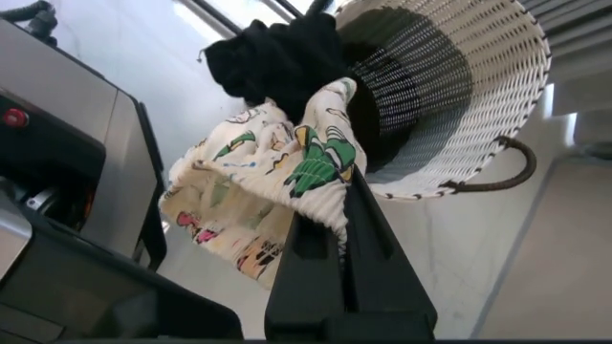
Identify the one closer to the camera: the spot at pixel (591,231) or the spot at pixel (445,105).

the spot at pixel (445,105)

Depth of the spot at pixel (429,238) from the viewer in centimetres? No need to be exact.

about 109cm

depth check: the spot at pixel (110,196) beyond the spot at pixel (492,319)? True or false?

false

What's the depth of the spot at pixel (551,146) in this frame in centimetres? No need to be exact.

about 125cm

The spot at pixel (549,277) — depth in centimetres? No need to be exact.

about 110cm

